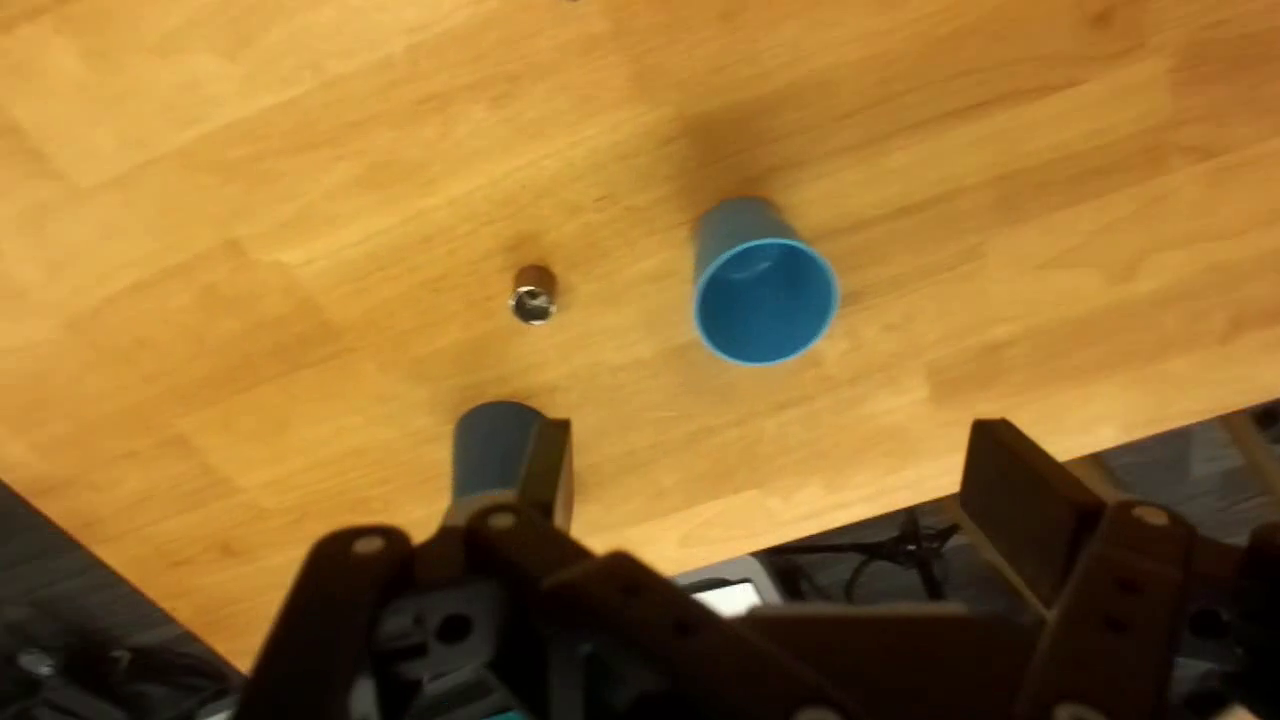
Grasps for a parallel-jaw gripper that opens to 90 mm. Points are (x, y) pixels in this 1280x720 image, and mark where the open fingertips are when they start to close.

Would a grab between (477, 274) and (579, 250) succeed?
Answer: No

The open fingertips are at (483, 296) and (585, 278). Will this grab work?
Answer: Yes

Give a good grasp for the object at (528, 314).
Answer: [[497, 283], [572, 295]]

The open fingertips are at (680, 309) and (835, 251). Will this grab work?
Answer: Yes

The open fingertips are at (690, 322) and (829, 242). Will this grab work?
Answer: Yes

